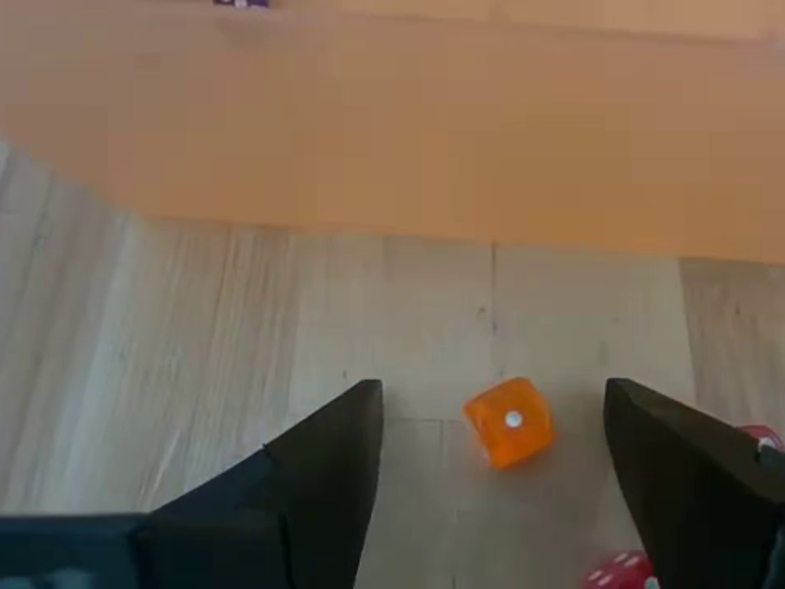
**Question:** How far are you from the tiny orange die at (509, 427)? Measure from the fingertips.
**Answer:** 0.008m

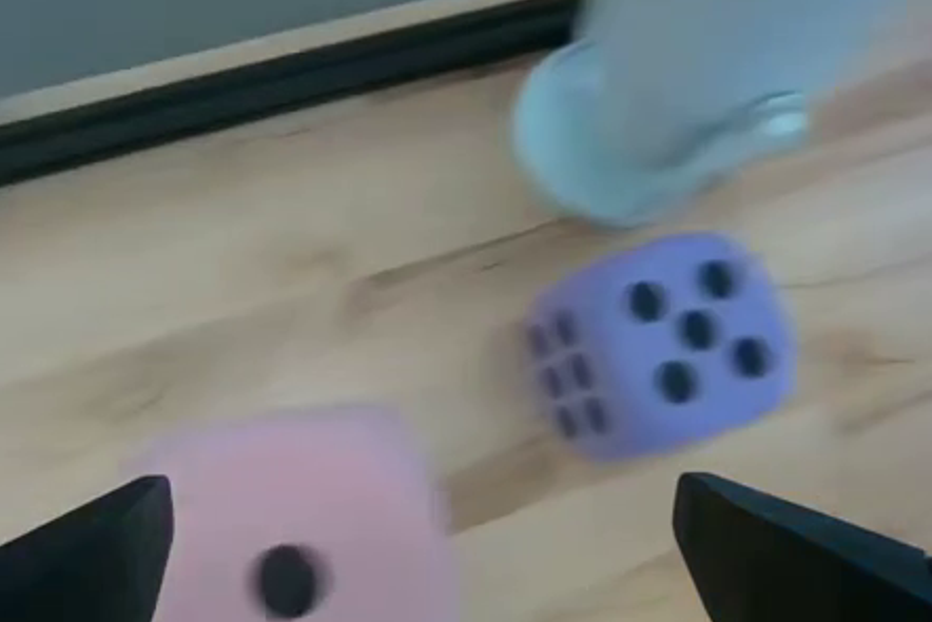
**Question:** How far are you from the top die at (294, 587)? Measure from the fingertips.
**Answer:** 0.062m

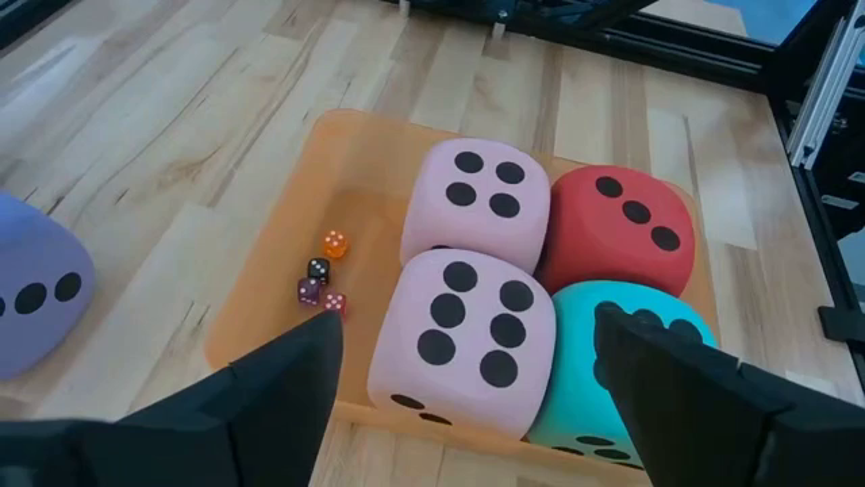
**Question:** How far are you from the purple die at (33, 298)? Measure from the fingertips.
**Answer:** 0.250m

